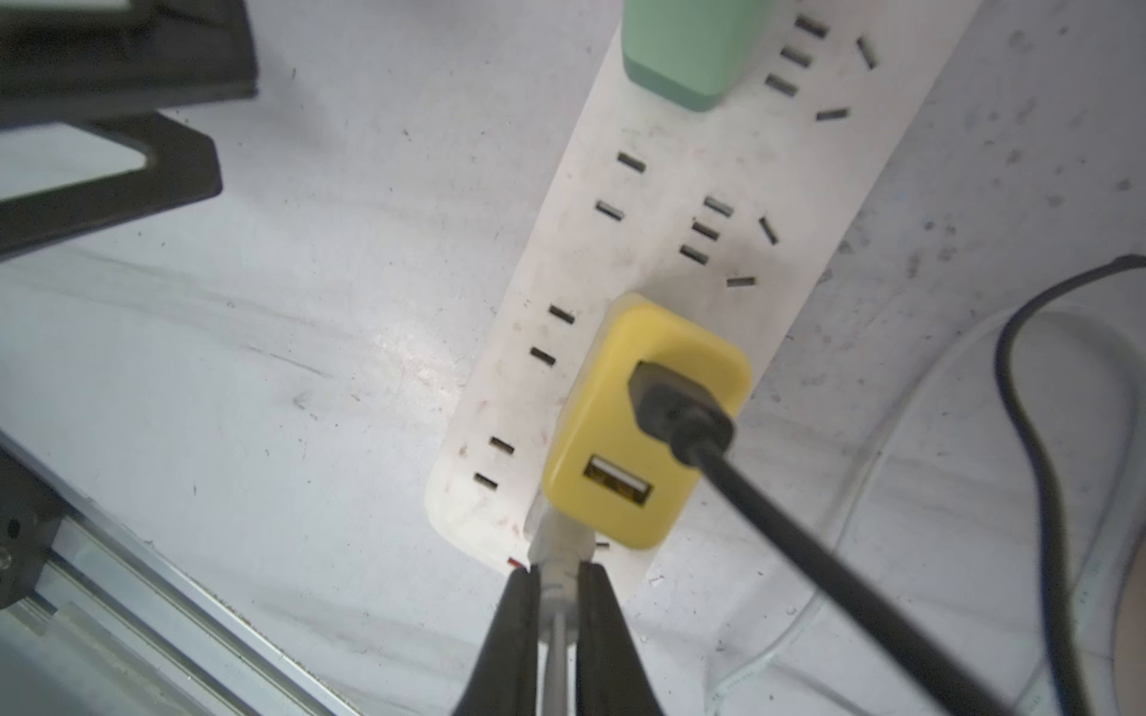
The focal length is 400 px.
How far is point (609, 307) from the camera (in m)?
0.128
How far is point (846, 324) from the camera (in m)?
0.132
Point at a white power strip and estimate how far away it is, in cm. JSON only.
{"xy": [698, 210], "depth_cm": 12.5}
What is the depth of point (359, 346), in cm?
15.9
